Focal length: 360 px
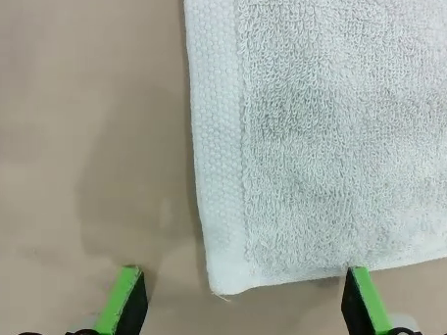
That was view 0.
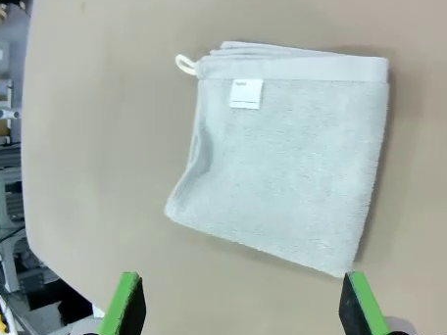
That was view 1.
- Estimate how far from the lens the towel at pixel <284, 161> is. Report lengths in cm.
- 30.0 cm
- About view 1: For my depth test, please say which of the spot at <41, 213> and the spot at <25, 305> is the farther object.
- the spot at <25, 305>
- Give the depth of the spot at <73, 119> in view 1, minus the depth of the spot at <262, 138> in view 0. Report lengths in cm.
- 41.3 cm
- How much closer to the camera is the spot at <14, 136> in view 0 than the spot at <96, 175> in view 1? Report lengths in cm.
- 38.5 cm
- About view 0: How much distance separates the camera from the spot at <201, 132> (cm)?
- 12.5 cm
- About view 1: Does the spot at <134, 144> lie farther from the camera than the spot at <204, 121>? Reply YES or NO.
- YES
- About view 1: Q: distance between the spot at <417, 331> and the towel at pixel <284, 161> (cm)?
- 18.7 cm
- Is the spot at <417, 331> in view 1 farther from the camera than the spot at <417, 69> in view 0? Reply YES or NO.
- YES
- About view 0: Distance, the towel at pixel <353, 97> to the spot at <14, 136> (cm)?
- 13.0 cm
